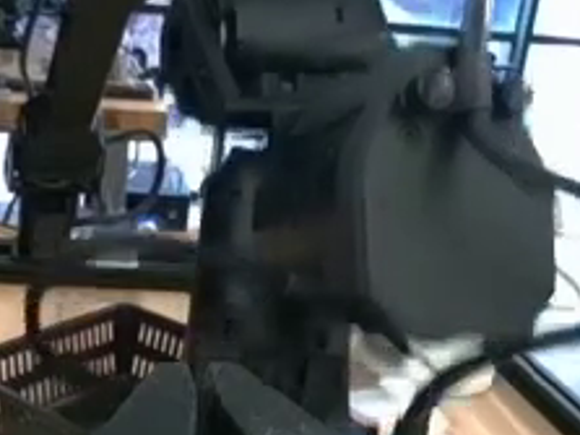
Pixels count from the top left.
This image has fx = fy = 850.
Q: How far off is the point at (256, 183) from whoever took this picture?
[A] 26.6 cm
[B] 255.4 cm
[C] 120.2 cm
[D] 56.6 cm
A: [A] 26.6 cm
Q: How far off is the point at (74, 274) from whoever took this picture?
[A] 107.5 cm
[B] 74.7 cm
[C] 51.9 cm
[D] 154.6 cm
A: [B] 74.7 cm
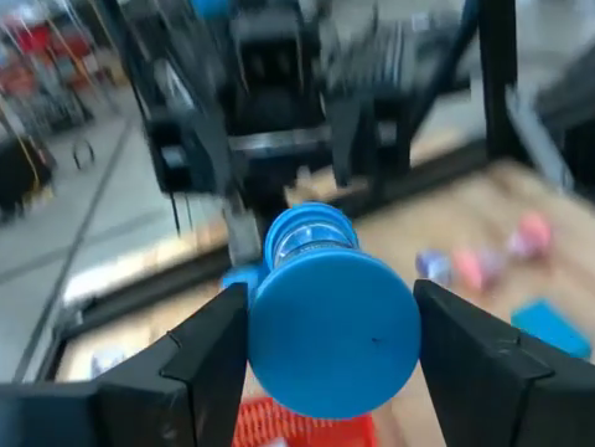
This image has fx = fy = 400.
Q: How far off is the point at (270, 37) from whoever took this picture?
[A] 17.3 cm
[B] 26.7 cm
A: [B] 26.7 cm
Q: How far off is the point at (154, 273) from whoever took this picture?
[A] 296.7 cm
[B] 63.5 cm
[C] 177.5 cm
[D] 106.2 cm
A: [B] 63.5 cm
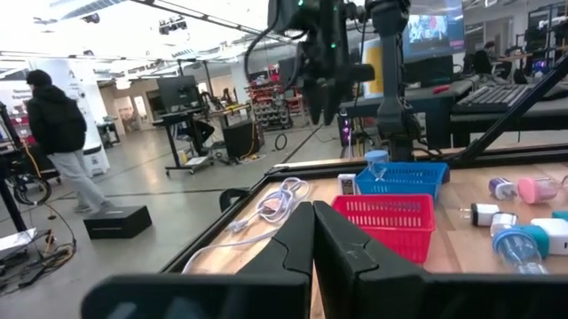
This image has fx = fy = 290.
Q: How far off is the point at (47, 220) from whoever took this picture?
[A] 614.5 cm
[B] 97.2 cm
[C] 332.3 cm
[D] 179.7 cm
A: [C] 332.3 cm
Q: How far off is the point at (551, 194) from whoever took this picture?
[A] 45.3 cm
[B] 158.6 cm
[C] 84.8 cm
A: [A] 45.3 cm
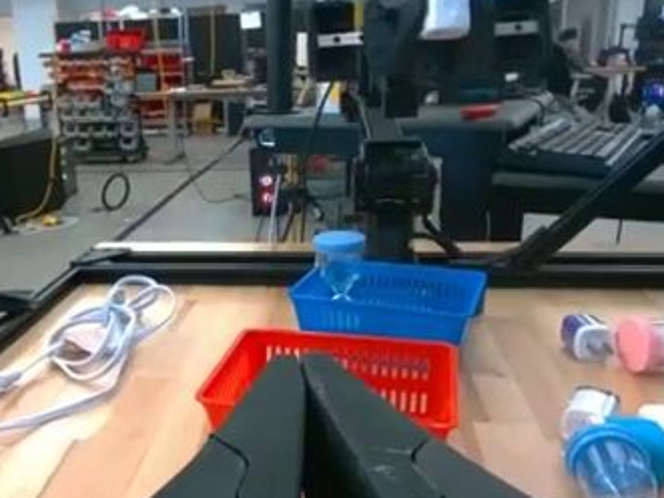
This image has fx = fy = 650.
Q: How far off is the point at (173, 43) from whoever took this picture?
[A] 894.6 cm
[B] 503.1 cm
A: [B] 503.1 cm
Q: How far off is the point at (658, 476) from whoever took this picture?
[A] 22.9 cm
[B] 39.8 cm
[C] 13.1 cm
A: [B] 39.8 cm
